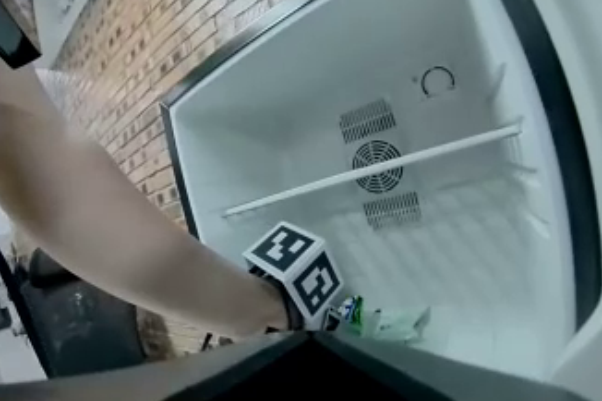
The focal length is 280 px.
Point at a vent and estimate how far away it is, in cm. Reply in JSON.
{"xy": [372, 119], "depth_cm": 41.1}
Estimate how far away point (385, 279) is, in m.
0.431
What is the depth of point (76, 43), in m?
1.273
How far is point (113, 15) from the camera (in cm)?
102.2
